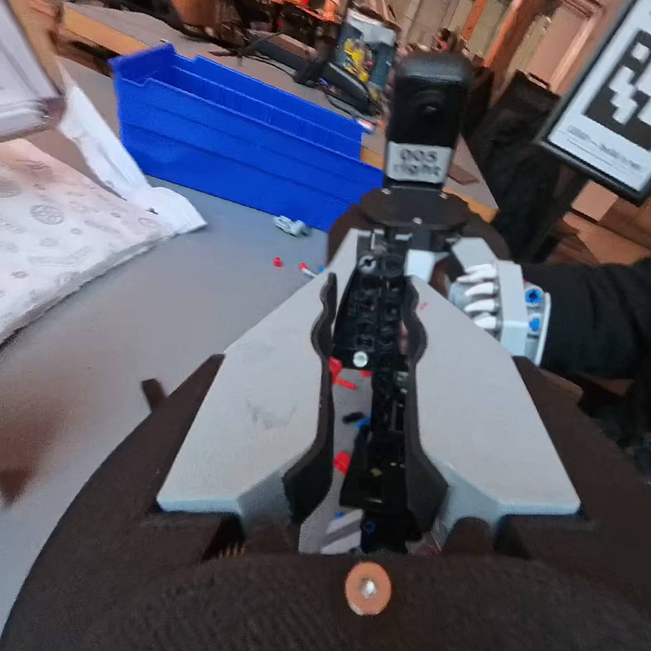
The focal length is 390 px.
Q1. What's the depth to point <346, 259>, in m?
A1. That's 0.214 metres.

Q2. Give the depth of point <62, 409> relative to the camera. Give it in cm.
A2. The depth is 23.2 centimetres.

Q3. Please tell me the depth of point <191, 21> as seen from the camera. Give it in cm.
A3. 76.2 centimetres or so.

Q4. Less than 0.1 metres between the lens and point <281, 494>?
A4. yep

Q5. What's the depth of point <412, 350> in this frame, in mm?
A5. Around 105 millimetres.

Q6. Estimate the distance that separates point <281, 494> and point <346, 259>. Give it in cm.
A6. Estimated: 16.0 centimetres.

